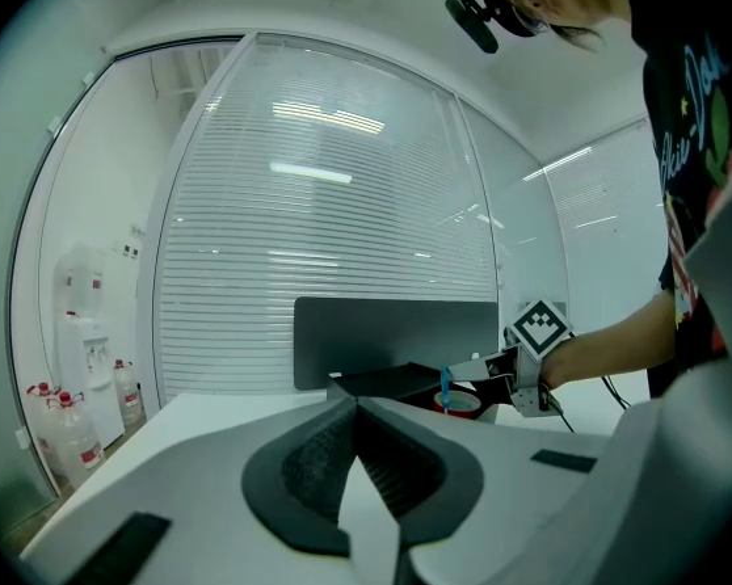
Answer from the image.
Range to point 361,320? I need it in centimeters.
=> 51.0 cm
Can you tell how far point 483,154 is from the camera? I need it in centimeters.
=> 92.4 cm
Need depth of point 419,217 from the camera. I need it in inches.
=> 26.8 in
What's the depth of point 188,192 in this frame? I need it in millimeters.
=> 382 mm
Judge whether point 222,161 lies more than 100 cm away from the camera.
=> no
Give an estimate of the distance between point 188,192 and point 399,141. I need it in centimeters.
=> 76.7 cm
